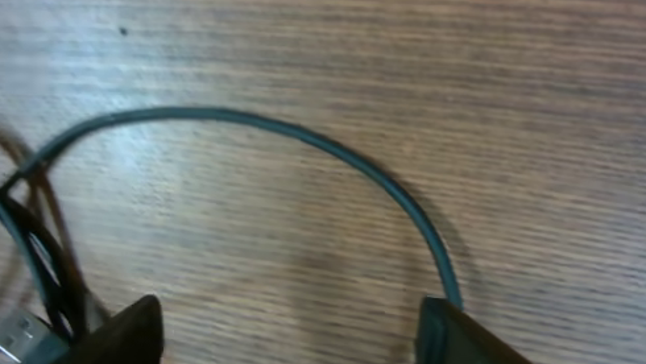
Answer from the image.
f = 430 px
[request] Tell me the distance from the viewpoint to the point at 363,62. Use centimeters.
[reply] 13.0
[request] Depth to the silvery plug, please. Use centimeters.
[reply] 13.5
[request] Guess how far the point at 77,5 is from the lens. Use centimeters.
[reply] 14.1
